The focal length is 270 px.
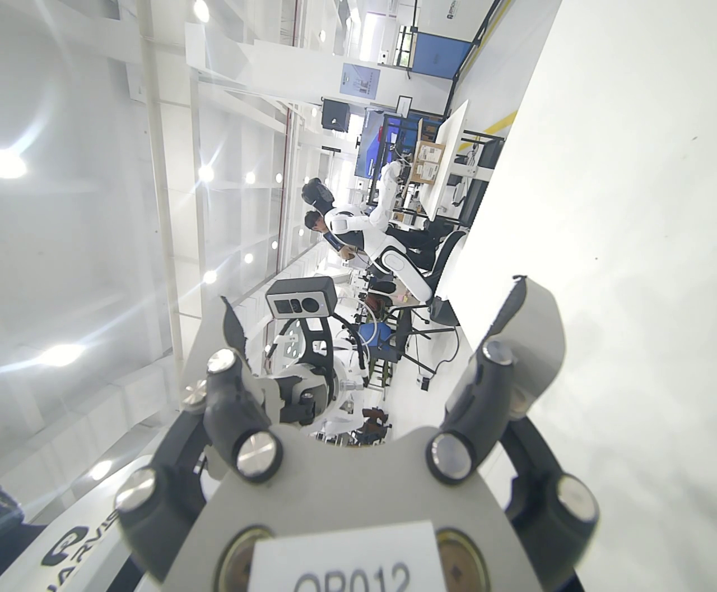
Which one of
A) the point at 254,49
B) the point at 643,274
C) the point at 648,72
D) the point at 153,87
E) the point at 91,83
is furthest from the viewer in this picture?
the point at 254,49

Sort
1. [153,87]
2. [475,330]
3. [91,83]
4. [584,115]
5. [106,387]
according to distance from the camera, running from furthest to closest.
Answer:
1. [106,387]
2. [153,87]
3. [91,83]
4. [475,330]
5. [584,115]

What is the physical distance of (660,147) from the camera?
0.618ft

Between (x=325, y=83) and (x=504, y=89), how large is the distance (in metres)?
2.913

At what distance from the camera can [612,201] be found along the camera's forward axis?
0.220 meters

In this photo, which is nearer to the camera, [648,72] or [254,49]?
[648,72]

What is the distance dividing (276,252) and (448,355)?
4.635 m

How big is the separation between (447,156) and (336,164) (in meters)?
4.783

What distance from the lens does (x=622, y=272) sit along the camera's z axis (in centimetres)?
19.6

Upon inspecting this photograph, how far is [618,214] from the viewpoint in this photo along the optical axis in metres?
0.211

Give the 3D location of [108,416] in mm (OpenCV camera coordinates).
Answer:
(-3253, 1686, 3161)

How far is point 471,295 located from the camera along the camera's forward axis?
466mm

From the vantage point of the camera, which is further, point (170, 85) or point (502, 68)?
point (170, 85)

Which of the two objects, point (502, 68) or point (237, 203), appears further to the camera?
point (237, 203)

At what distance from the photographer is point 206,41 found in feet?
8.978

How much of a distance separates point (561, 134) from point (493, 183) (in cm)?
17.4

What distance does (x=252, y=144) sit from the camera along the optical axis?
4433 millimetres

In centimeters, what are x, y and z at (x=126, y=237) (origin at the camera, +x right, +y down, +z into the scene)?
(-288.4, -56.9, 301.9)

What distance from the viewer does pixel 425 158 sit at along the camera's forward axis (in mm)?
1553

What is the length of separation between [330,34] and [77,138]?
479.2 cm

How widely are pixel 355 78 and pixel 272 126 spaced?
1710 mm

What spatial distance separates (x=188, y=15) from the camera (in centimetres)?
267.0

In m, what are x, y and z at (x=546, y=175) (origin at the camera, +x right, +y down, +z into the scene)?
(0.235, -0.139, 0.320)
